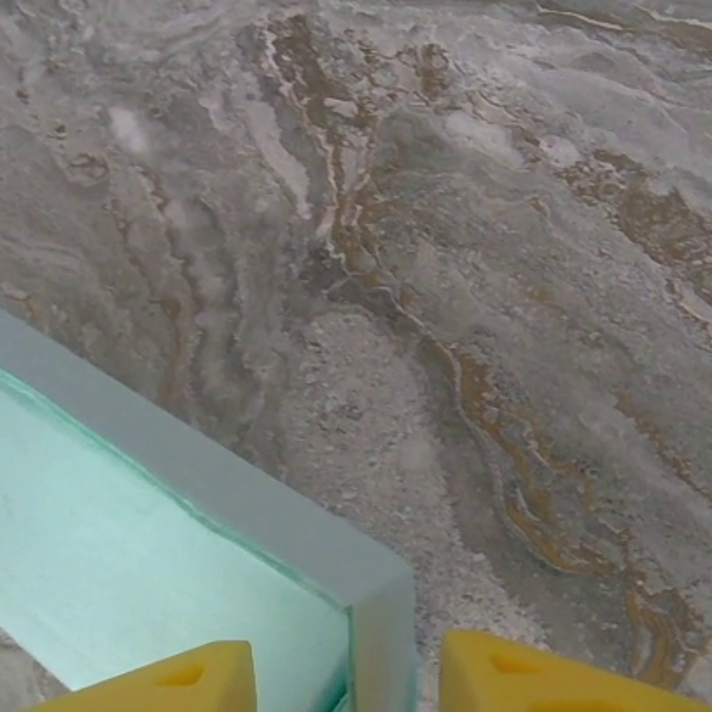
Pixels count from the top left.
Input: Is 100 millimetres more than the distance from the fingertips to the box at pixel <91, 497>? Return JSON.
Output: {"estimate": true}
